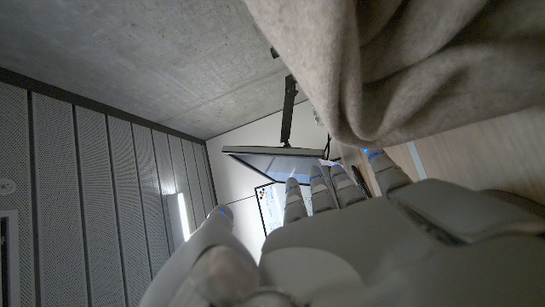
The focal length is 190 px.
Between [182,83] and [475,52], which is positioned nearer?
[475,52]

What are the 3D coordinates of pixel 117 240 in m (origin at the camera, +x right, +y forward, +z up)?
(-1.073, 1.303, -0.488)

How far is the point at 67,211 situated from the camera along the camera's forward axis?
110.4 centimetres

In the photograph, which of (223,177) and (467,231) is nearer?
(467,231)

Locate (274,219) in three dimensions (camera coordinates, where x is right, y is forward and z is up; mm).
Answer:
(13, 2099, -577)

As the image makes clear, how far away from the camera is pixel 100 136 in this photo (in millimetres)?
1400

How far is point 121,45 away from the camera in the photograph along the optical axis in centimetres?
108.5

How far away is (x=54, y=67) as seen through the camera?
1.112m

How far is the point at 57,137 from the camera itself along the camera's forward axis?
3.818ft

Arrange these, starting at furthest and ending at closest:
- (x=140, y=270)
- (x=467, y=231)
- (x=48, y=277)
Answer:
(x=140, y=270) > (x=48, y=277) > (x=467, y=231)

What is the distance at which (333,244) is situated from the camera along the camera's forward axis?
0.068m

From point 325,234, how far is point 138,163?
6.366 ft

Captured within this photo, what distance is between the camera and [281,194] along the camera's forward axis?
2097 millimetres

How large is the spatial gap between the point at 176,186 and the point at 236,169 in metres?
0.755

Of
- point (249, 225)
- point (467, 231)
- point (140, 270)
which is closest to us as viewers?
point (467, 231)

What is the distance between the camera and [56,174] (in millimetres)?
1106

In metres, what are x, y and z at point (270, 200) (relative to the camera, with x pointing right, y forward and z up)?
(-0.035, 2.126, -0.391)

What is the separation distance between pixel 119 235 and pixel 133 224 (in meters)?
0.116

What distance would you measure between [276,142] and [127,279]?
5.808 ft

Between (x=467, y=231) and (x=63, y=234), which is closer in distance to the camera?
(x=467, y=231)

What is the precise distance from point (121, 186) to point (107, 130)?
1.370 feet

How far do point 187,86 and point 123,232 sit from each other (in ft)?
3.642

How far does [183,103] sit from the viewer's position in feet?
5.734
